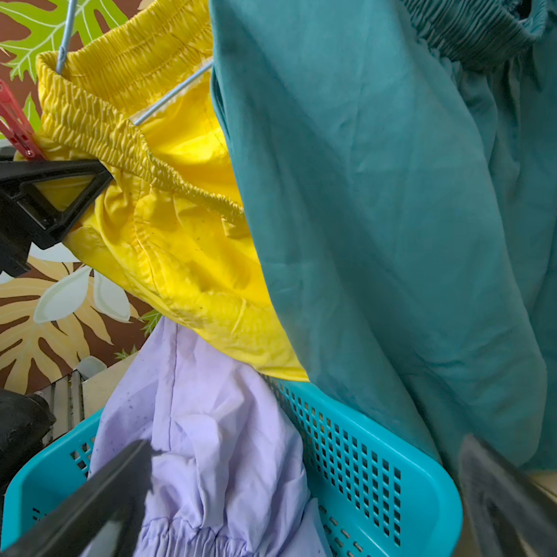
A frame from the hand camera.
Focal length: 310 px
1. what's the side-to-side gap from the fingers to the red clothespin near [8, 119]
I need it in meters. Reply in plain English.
The lateral offset of the red clothespin near [8, 119] from the gripper fingertips is 0.217 meters left.
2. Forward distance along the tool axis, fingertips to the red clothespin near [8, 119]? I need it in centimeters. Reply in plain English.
The gripper's remaining advance to be level with the red clothespin near [8, 119] is 18.6 centimeters.
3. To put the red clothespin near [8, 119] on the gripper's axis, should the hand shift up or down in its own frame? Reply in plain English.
For pointing at the red clothespin near [8, 119], the required vertical shift in the end effector's frame is up.
